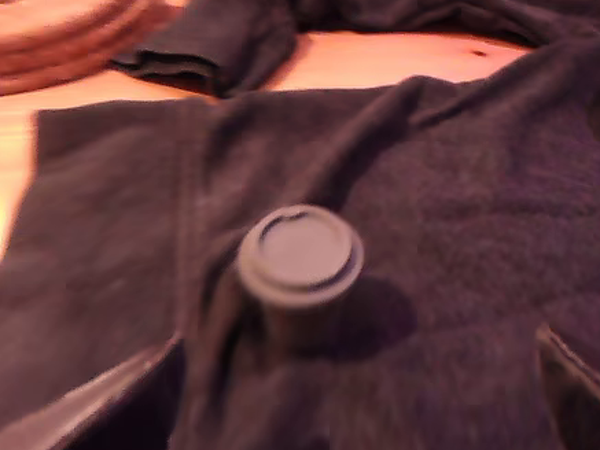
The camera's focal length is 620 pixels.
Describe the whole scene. A cup with a pale lid stands on a dark piece of clothing spread over a light wooden surface. Part of a round, reddish-brown object shows in the upper left corner. The tips of a gripper come in at the bottom of the view, and the photo is a little blurry.
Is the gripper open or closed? It is open.
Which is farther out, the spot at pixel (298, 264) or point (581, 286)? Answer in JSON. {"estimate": "point (581, 286)"}
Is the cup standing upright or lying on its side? The cup is standing upright.
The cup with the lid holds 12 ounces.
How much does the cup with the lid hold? 12 ounces
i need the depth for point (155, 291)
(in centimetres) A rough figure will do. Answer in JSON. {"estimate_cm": 22}
